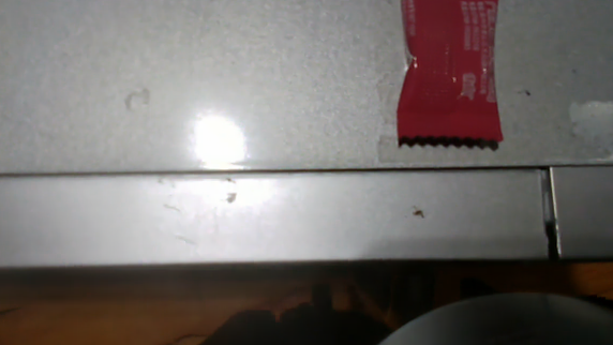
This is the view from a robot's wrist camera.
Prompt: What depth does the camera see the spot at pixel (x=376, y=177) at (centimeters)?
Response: roughly 12.5 centimeters

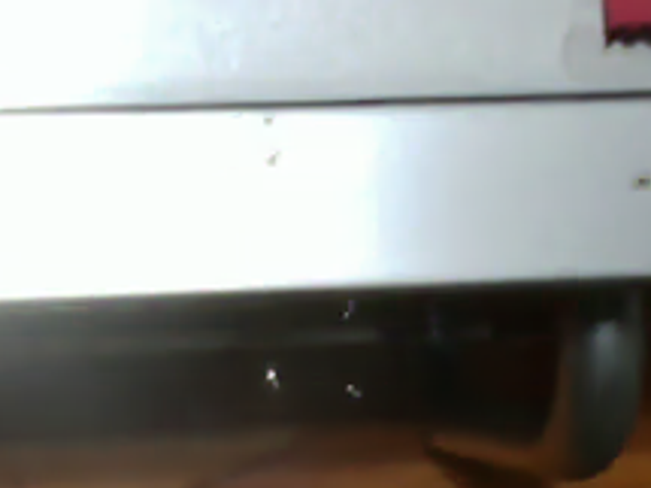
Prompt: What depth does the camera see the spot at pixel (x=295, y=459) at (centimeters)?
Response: roughly 44.3 centimeters

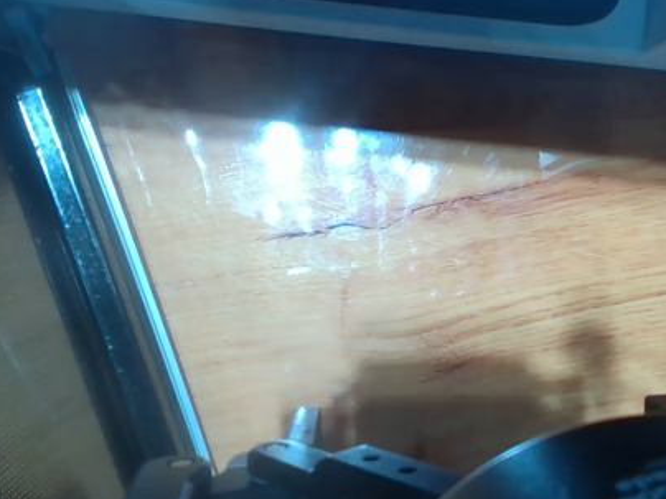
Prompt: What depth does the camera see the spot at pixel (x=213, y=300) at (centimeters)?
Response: roughly 43.0 centimeters

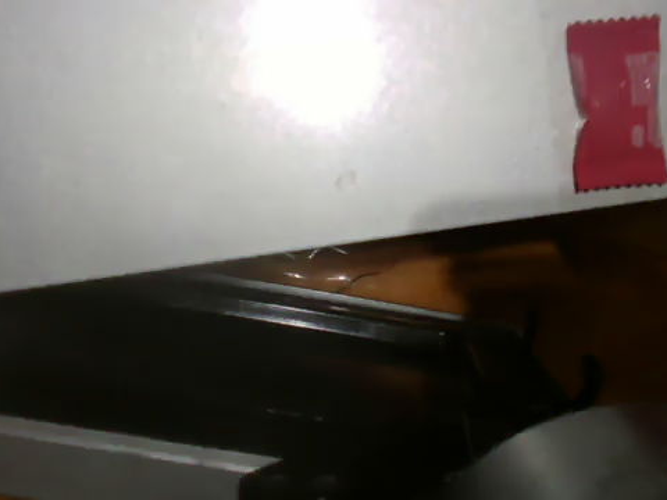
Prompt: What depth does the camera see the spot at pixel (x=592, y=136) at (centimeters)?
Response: roughly 16.9 centimeters

